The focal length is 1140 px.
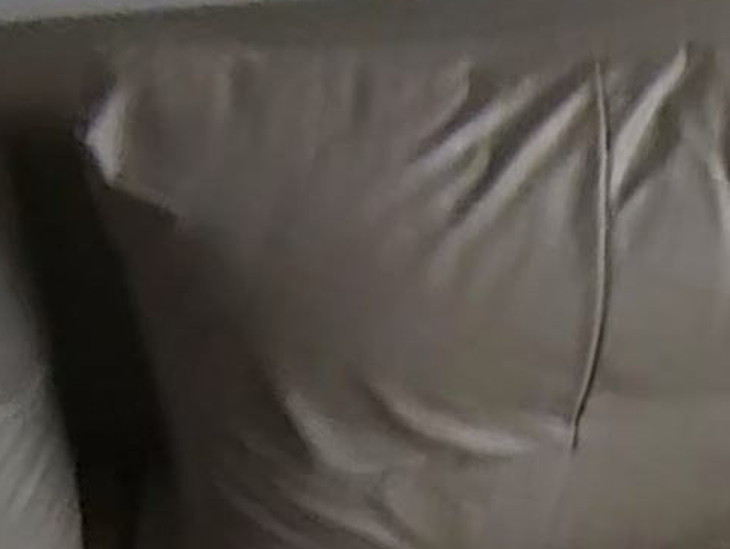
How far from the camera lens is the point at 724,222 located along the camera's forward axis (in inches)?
27.98

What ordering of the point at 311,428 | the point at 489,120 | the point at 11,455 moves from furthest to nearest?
the point at 11,455 > the point at 311,428 > the point at 489,120

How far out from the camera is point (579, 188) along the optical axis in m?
0.690

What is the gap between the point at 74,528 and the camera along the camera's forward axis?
0.988 metres

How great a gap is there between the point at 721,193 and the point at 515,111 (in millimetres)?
143

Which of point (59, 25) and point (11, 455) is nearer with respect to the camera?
point (59, 25)

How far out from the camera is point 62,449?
96.5cm

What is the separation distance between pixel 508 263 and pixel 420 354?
0.278ft

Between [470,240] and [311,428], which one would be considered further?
[311,428]

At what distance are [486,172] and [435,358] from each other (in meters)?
0.133

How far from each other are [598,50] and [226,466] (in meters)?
0.444

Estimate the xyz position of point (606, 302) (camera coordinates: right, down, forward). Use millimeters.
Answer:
(155, 18, 729)

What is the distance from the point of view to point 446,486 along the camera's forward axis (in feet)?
2.721

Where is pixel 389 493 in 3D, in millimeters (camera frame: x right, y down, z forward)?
(18, 158, 830)

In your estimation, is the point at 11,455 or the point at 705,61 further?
the point at 11,455

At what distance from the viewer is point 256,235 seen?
2.204 ft

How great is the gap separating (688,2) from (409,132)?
0.629 feet

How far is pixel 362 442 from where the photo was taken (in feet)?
2.605

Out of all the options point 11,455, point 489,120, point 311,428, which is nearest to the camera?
point 489,120

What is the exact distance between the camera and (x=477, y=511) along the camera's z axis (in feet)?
2.787

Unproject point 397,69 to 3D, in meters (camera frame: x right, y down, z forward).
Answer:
(0.020, -0.126, 0.699)

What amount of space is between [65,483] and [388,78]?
48.4 centimetres

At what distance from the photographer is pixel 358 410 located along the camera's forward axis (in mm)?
772
